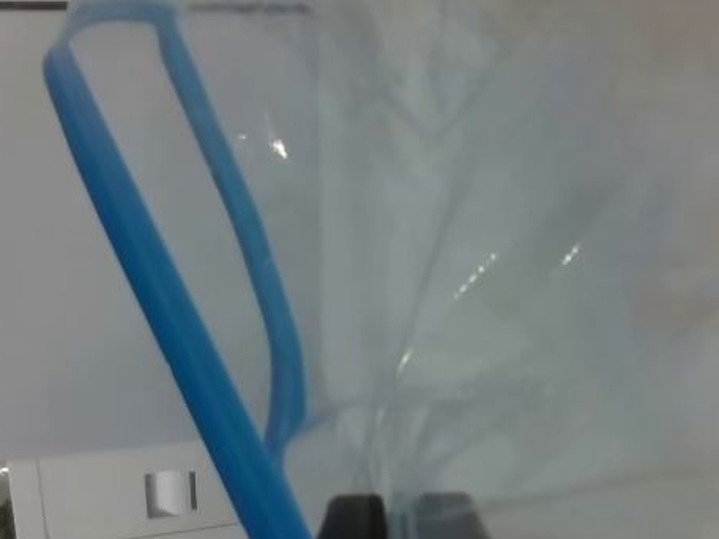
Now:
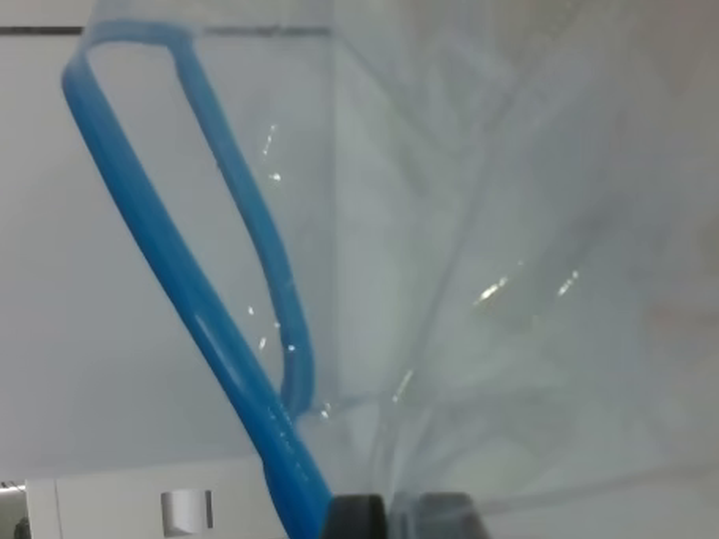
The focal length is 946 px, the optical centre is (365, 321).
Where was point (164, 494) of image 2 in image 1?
[148, 475]
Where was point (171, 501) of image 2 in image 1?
[154, 483]
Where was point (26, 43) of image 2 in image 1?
[6, 18]
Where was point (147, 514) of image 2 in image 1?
[131, 495]
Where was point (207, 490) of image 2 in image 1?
[191, 472]
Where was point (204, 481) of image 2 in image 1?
[188, 463]
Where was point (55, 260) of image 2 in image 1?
[37, 239]
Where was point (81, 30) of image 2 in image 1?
[63, 7]
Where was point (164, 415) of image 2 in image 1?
[148, 396]
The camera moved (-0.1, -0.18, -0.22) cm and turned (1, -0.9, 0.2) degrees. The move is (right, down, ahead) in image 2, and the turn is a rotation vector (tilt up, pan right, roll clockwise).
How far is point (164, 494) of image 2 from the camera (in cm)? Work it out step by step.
Same point in image 1: (148, 475)
Lens distortion: small
Corrected for the turn = (148, 475) rotated by (-1, 0.9, -0.2) degrees = (164, 492)
Shift in y = 492 − 494 = -2 px, too small to triangulate
Depth by eye ≈ 148.7 cm
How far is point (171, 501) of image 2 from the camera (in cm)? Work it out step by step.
Same point in image 1: (154, 483)
Lens distortion: small
Corrected for the turn = (154, 483) rotated by (-1, 0.9, -0.2) degrees = (170, 500)
Shift in x = 170 − 171 = -1 px, too small to triangulate
Depth by eye ≈ 149.5 cm
